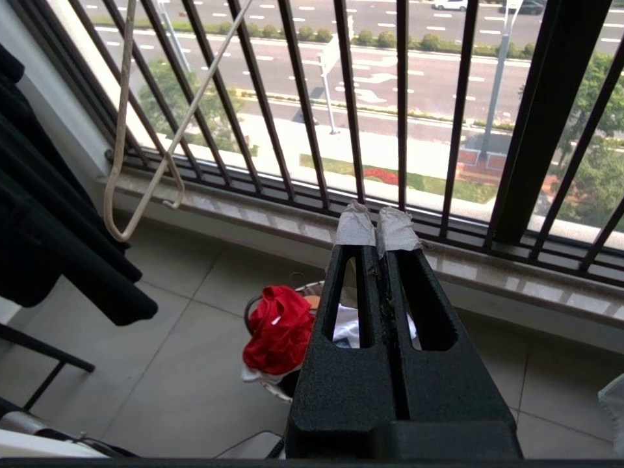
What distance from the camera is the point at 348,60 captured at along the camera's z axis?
0.916 meters

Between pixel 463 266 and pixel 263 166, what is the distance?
71.9cm

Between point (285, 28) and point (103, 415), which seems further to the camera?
point (103, 415)

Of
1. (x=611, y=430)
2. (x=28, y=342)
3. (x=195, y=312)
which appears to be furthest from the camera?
(x=195, y=312)

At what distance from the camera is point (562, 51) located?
0.709 meters

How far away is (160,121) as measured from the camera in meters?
1.483

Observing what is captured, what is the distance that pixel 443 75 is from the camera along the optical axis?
0.858 metres

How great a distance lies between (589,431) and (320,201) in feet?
3.395

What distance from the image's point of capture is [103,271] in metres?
0.909

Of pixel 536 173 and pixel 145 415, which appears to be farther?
pixel 145 415

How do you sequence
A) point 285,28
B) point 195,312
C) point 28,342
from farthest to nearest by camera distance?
point 195,312
point 28,342
point 285,28

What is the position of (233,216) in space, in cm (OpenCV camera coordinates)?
(-27.2, -6.2, 150.8)

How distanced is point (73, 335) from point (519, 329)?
162.1 cm

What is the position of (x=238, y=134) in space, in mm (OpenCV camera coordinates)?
(-218, -296, 1283)

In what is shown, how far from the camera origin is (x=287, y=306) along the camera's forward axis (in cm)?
109.1

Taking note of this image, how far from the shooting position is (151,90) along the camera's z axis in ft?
4.294

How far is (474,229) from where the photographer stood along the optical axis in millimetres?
1217

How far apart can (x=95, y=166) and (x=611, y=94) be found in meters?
1.692

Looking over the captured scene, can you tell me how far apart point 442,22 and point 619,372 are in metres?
1.129

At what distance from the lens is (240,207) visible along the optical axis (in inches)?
60.05

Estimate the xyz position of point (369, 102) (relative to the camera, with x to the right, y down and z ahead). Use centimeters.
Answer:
(13.8, -31.3, 99.9)

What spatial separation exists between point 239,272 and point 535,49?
1281 millimetres

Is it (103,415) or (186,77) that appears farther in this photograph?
(103,415)
